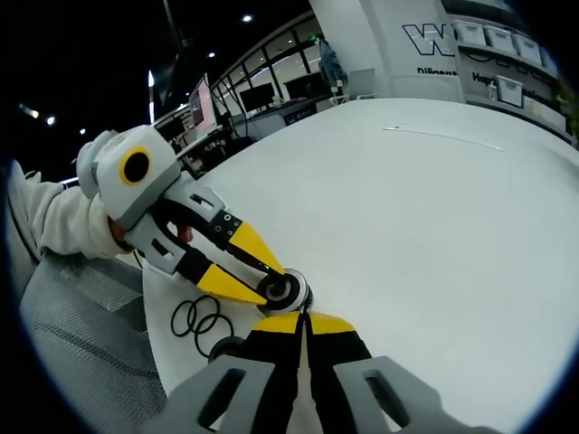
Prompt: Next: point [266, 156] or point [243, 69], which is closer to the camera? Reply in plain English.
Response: In this photo, of point [266, 156] and point [243, 69], the one closer to the camera is point [266, 156].

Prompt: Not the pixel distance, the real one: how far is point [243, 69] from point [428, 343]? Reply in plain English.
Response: Taking depth into account, point [243, 69] and point [428, 343] are 5.458 m apart.

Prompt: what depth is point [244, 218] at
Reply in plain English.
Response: The depth of point [244, 218] is 0.263 m.

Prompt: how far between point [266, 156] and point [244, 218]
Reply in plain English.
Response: Measured point to point, point [266, 156] and point [244, 218] are 0.259 m apart.

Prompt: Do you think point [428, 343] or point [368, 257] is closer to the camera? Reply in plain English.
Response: Between point [428, 343] and point [368, 257], the lens is nearest to point [428, 343].

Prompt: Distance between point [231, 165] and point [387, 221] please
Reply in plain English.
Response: A straight line from point [231, 165] to point [387, 221] would be 0.493 m long.

